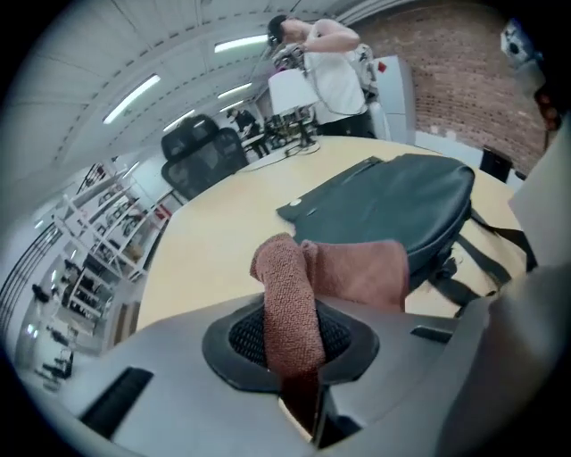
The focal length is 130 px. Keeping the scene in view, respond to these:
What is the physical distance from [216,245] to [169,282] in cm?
16.3

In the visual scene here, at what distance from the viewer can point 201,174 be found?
0.69m

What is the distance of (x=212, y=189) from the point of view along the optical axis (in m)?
0.65

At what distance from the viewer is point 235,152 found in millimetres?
730

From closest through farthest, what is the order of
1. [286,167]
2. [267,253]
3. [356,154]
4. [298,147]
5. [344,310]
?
[344,310]
[267,253]
[356,154]
[286,167]
[298,147]

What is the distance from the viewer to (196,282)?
0.23 metres

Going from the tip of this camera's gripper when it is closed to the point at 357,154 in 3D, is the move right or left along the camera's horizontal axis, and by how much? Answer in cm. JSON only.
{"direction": "right", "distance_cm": 23.1}

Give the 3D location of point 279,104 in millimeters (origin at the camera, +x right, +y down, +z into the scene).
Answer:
(-27, -537, 474)

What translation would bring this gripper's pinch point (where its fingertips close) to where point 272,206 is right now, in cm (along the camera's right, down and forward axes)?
(-4.1, -10.2, 21.8)

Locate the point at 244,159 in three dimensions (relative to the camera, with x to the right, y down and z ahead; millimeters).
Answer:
(-259, -418, 766)

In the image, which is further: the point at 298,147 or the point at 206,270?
the point at 298,147

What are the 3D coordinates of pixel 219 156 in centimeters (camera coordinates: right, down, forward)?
(-39.5, -41.5, 69.9)

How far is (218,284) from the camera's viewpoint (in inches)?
8.48

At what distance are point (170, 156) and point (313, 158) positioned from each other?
769 mm

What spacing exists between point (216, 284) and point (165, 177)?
77.3 cm

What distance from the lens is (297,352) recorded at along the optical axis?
0.194 ft

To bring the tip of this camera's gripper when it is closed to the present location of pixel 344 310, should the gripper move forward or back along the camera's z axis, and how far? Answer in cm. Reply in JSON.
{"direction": "back", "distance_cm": 4.0}

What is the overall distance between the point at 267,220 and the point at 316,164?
0.27 meters

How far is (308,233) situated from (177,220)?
2.122 ft

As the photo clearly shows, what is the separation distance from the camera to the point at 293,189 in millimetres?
350

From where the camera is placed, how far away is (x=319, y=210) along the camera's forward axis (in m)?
0.23

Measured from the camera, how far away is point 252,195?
0.41m

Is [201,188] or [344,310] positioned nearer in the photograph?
[344,310]

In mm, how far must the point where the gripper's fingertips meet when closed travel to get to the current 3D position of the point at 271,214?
213

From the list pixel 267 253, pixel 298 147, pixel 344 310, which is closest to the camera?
pixel 344 310

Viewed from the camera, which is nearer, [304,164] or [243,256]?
[243,256]

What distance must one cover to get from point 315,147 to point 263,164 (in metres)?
0.26
